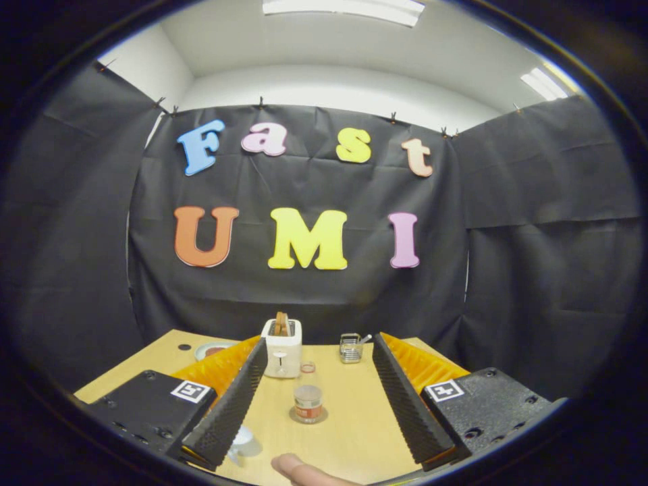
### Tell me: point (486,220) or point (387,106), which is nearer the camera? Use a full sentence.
Between point (387,106) and point (486,220), the nearer to the camera turns out to be point (486,220).

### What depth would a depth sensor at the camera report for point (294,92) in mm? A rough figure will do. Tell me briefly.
The camera is separated from point (294,92) by 1099 mm.

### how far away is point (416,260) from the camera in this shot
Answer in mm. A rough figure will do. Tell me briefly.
Measured from the camera, point (416,260) is 1028 mm away.

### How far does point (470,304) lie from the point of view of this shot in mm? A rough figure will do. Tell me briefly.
By my estimate, point (470,304) is 1010 mm from the camera.

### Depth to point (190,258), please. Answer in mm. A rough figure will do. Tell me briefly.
By my estimate, point (190,258) is 870 mm from the camera.

